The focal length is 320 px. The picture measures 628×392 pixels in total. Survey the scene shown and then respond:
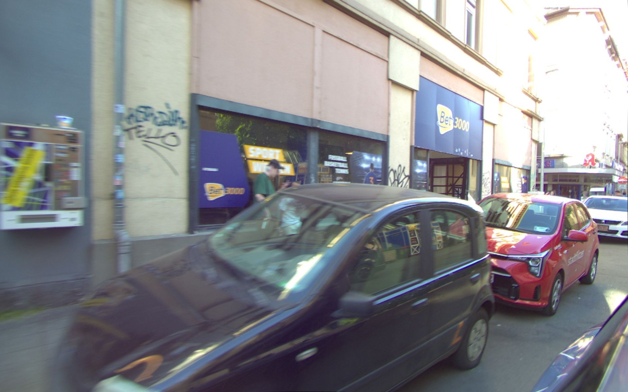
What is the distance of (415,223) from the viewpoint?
329 centimetres

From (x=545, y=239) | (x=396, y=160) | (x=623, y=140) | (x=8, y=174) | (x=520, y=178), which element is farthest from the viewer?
(x=623, y=140)

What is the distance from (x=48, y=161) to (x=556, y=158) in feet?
96.8

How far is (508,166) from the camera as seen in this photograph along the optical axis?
13.4 m

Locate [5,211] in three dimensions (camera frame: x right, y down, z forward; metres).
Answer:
(-2.98, 0.18, 3.17)

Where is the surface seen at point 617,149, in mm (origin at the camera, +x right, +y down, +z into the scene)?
(32361, -4376, 34218)

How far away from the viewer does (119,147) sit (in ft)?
13.0

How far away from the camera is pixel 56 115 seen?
3583 millimetres

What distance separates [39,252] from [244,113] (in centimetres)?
314

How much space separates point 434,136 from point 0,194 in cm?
900

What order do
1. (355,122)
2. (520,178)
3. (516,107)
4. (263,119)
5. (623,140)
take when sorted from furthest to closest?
1. (623,140)
2. (520,178)
3. (516,107)
4. (355,122)
5. (263,119)

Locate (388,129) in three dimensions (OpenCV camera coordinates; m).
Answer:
(1.86, -1.43, 7.68)

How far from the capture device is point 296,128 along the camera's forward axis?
255 inches

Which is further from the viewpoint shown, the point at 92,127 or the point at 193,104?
the point at 193,104

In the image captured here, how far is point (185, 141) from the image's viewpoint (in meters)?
4.63

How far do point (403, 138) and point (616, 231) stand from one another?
322 inches

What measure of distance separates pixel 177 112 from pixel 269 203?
2.70m

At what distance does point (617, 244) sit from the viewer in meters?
9.95

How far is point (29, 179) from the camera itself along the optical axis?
3.28 metres

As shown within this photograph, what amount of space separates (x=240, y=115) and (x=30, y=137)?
267 cm

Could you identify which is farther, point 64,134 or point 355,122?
point 355,122

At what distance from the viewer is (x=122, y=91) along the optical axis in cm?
399
